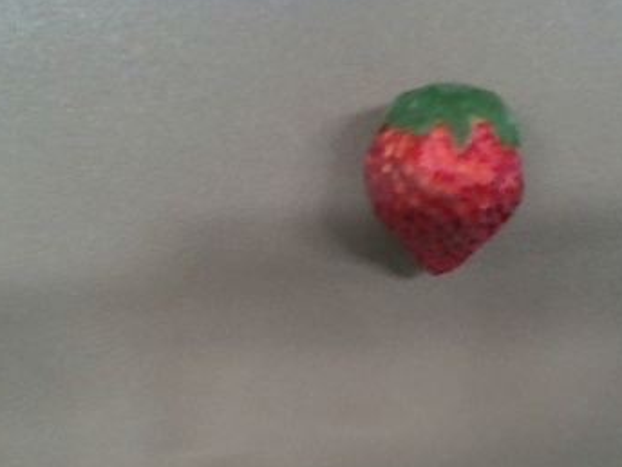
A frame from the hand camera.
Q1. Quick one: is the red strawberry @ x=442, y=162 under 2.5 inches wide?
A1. yep

